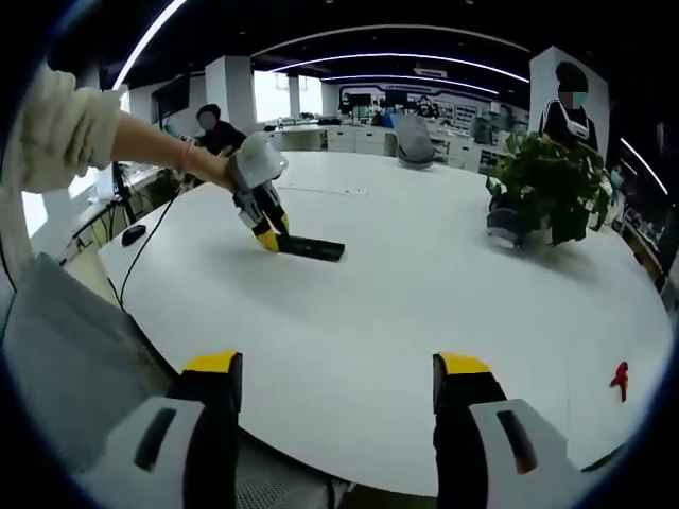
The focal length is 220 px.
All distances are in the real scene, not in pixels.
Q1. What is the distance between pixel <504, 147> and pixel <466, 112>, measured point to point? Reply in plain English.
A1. 2.80 meters or so.

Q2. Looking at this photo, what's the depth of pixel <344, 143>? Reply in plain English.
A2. That's 2.53 meters.

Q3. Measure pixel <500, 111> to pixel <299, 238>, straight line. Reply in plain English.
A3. roughly 5.46 meters

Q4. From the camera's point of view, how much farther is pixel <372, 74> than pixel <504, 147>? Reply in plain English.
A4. 2.24 meters more distance.

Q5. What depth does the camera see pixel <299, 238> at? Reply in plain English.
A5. Approximately 0.42 meters.

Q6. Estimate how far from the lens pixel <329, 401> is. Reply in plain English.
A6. Approximately 0.20 meters.

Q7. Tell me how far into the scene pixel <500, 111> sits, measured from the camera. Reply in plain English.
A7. 3.11 meters.

